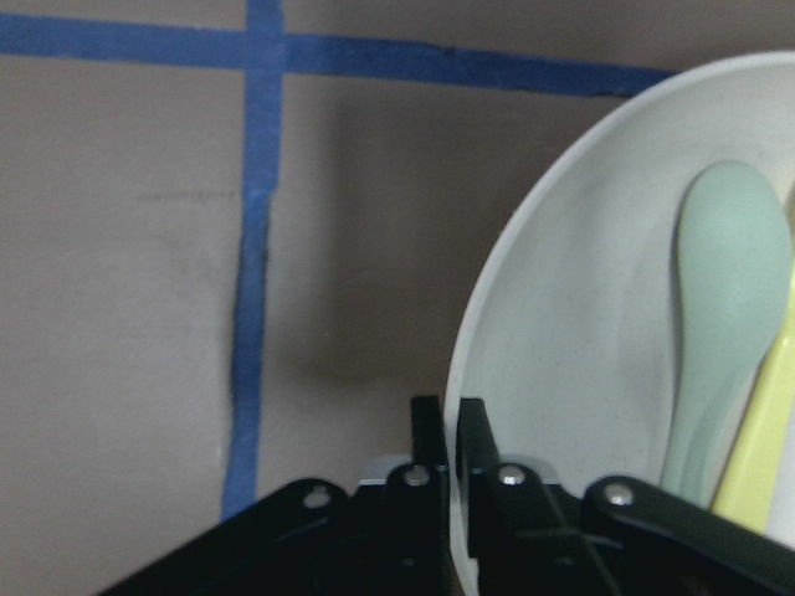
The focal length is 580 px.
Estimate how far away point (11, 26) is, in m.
0.148
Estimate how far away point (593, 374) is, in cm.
17.7
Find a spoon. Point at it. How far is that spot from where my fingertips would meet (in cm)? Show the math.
Where the fingertips would meet: pixel (449, 437), depth: about 15.9 cm
Spoon: pixel (733, 245), depth: about 16.6 cm
Forward = object depth - fingertip depth = 16.6 - 15.9 = 0.7 cm
Right of the fingertips: about 8.2 cm
Down from the fingertips: about -5.3 cm
Distance = sqrt(forward^2 + right^2 + down^2) = sqrt(0.7^2 + 8.2^2 + (-5.3)^2) = 9.8 cm
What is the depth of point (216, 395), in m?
0.172
